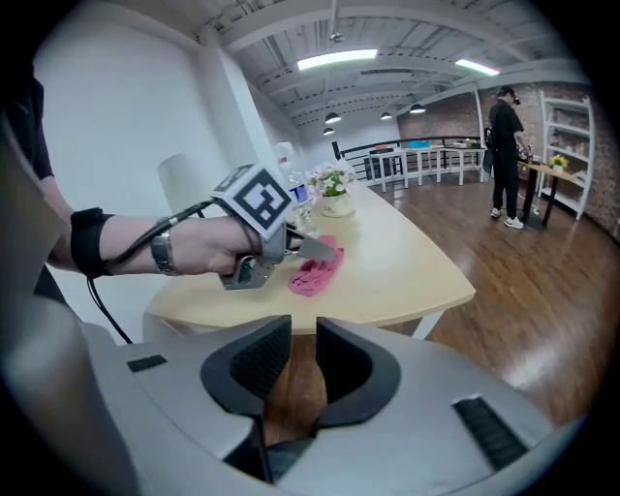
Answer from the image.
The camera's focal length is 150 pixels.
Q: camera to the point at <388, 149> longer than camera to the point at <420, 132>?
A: No
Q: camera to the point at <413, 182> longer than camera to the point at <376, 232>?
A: Yes
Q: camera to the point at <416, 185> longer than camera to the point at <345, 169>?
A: Yes
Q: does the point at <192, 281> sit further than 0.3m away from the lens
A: Yes
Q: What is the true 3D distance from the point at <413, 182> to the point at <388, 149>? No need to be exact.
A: 1.0m
